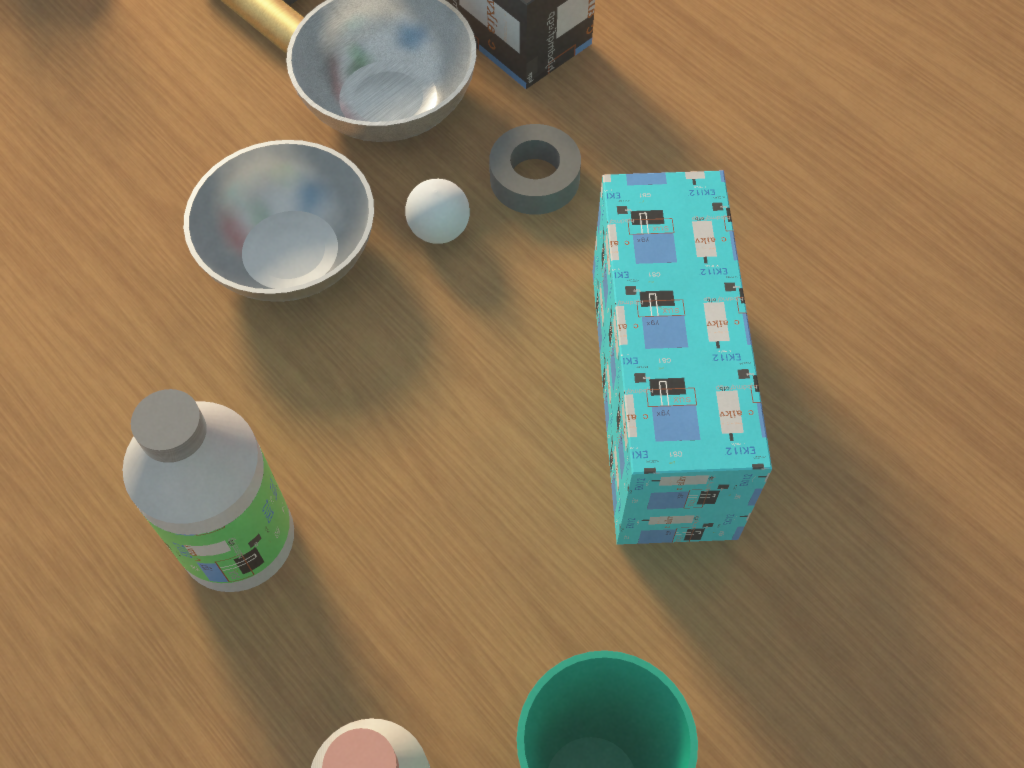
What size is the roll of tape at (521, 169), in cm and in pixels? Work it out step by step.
Physical span ≈ 5.7 cm
Opposite edges: (490, 169), (580, 169)
Apparent span = 580 - 490 = 90 px
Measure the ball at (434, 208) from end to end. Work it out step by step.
Physical span ≈ 3.9 cm
Opposite edges: (414, 188), (459, 233)
Apparent span = √((459 - 414)² + (233 - 188)²) = 64 px
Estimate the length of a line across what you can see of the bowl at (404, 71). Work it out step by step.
Physical span ≈ 11.9 cm
Opposite edges: (288, 71), (473, 71)
Apparent span = 473 - 288 = 185 px
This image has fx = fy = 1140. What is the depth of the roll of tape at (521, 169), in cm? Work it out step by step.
Depth = focal length · physical span / apparent span = 1140 · 5.7 / 90 = 72.2 cm
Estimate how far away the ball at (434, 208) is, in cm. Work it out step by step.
Depth = focal length · physical span / apparent span = 1140 · 3.9 / 64 = 69.5 cm
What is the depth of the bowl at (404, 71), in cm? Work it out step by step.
Depth = focal length · physical span / apparent span = 1140 · 11.9 / 185 = 73.3 cm
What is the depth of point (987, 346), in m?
0.683
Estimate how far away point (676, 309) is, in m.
0.583
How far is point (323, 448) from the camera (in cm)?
65.3
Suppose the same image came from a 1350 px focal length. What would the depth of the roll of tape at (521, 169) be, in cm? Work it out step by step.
Depth = focal length · physical span / apparent span = 1350 · 5.7 / 90 = 85.5 cm
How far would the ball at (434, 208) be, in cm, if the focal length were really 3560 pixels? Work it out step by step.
Depth = focal length · physical span / apparent span = 3560 · 3.9 / 64 = 216.9 cm
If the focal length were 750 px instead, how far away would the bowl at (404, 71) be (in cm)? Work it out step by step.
Depth = focal length · physical span / apparent span = 750 · 11.9 / 185 = 48.2 cm
